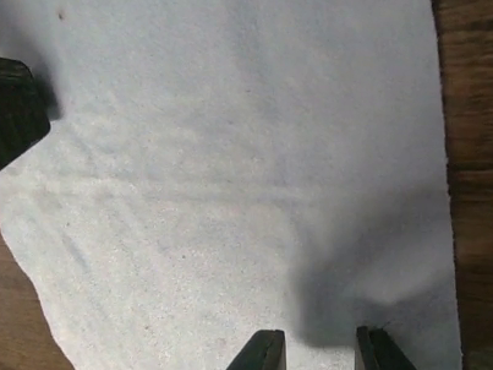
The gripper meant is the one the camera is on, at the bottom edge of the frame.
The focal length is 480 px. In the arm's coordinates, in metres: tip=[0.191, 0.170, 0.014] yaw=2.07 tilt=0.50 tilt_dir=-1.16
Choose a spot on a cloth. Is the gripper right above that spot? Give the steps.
Cloth: at (217, 110)
Spot straight below the gripper: (329, 344)
Offset right in the picture ≈ -0.024 m
Offset up in the picture ≈ 0.046 m
Picture right, in the arm's axes = (cos(yaw), sin(yaw)) = (cos(2.07), sin(2.07)) = (-0.479, 0.878)
Picture up, in the arm's axes = (-sin(yaw), cos(yaw)) = (-0.878, -0.479)
Move = offset right × picture right + offset up × picture up = -0.024 × (-0.479, 0.878) + 0.046 × (-0.878, -0.479) = (-0.029, -0.043) m
New position = tip + move = (0.191, 0.170) + (-0.029, -0.043) = (0.162, 0.127) m
Distance to move = √((-0.029)² + (-0.043)²) = 0.052 m
Lined up (within 0.02 m)? 0.052 ≥ 0.02, so no
